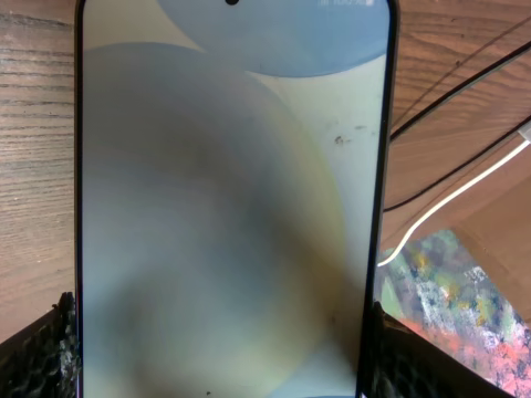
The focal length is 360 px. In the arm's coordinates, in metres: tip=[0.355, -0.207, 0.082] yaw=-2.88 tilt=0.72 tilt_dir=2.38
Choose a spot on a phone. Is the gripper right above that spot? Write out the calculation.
Phone: pixel (233, 90)
Where the gripper would land: (223, 326)
Offset right in the picture ~ 0.018 m
Offset up in the picture ~ 0.047 m
Picture right, in the arm's axes = (cos(yaw), sin(yaw)) = (cos(-2.88), sin(-2.88)) = (-0.966, -0.259)
Picture up, in the arm's axes = (-sin(yaw), cos(yaw)) = (0.259, -0.966)
Move = offset right * picture right + offset up * picture up = 0.018 * (-0.966, -0.259) + 0.047 * (0.259, -0.966) = (-0.005, -0.050) m
Goal = tip + move = (0.355, -0.207) + (-0.005, -0.050) = (0.350, -0.257) m
Distance to move = sqrt((-0.005)**2 + (-0.050)**2) = 0.050 m
Lined up (within 0.02 m)? 0.050 >= 0.02, so no
